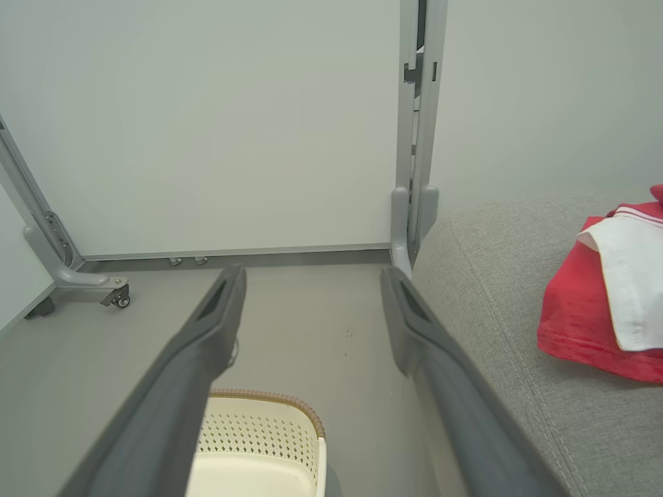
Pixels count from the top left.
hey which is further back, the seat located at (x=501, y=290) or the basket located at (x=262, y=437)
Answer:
The basket.
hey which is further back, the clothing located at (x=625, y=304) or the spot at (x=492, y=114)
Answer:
The spot at (x=492, y=114).
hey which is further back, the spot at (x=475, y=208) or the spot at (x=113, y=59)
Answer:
The spot at (x=113, y=59).
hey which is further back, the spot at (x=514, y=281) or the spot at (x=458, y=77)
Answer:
The spot at (x=458, y=77).
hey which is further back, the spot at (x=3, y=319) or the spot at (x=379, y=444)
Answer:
The spot at (x=3, y=319).
